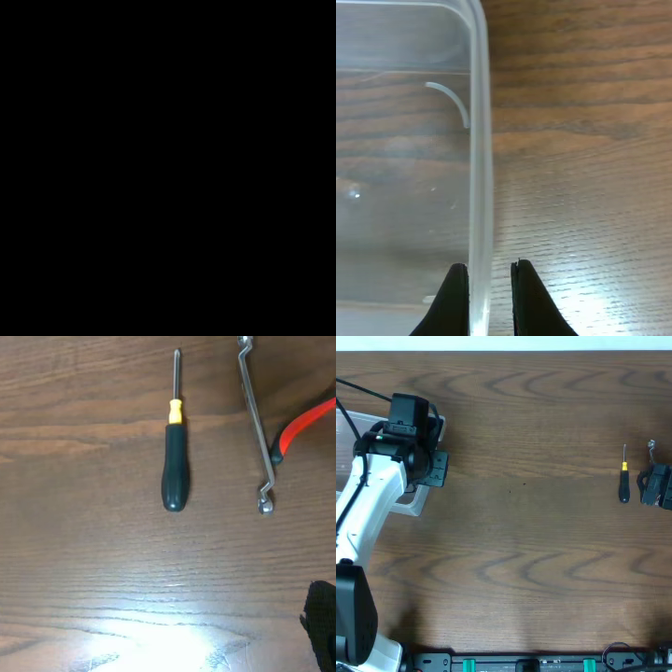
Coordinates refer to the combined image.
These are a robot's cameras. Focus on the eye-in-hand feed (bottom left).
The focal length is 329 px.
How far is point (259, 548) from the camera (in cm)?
27.3
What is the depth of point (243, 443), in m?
0.284
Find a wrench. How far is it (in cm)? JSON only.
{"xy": [254, 420], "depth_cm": 27.9}
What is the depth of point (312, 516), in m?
0.265
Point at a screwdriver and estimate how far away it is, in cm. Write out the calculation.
Position in the image: (172, 460)
Edges: (175, 350), (175, 512)
Span in the image = 512 - 350 = 162 px
Physical span: about 15.1 cm
Distance from the camera = focal length * physical span / span in the image = 329 * 15.1 / 162 = 30.7 cm
